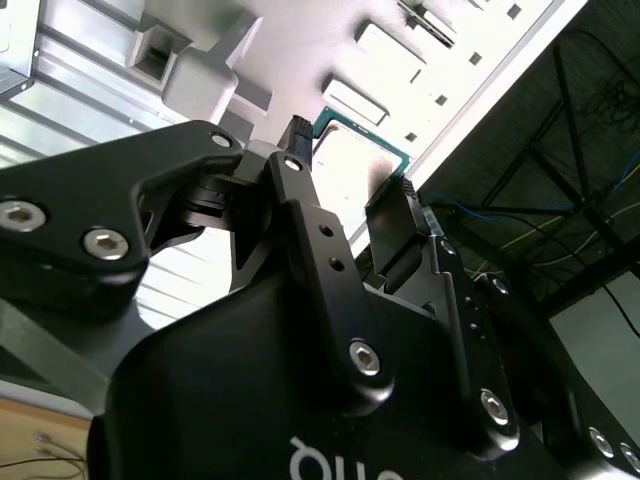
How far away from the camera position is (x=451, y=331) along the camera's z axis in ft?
0.292

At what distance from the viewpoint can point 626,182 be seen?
1.316m

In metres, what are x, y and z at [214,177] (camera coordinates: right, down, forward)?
(-0.026, -0.016, 0.102)

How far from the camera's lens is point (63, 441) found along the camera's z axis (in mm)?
986

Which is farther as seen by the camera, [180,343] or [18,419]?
[18,419]

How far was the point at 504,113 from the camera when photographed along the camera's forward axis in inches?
46.18

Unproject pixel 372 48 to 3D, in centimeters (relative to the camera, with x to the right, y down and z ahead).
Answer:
(4.1, -14.2, 29.6)

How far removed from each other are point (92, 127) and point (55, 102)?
0.033 meters

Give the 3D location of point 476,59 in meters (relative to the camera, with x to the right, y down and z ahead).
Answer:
(0.128, -0.144, 0.317)

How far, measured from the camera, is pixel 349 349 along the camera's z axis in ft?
0.220

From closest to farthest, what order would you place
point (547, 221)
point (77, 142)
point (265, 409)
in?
1. point (265, 409)
2. point (77, 142)
3. point (547, 221)

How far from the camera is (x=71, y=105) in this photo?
0.341 meters

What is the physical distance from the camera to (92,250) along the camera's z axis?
0.062m

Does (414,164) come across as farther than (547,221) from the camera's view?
No

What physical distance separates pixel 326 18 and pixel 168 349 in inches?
11.64

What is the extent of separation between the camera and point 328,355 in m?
0.065

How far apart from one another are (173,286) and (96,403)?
44.5cm

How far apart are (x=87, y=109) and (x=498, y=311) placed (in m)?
0.366

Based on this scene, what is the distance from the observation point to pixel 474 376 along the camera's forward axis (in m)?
0.078

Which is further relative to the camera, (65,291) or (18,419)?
(18,419)

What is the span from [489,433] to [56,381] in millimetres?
74

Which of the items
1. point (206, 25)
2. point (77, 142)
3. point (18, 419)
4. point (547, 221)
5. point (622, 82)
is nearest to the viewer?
point (206, 25)

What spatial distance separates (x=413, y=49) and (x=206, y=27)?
0.159 m
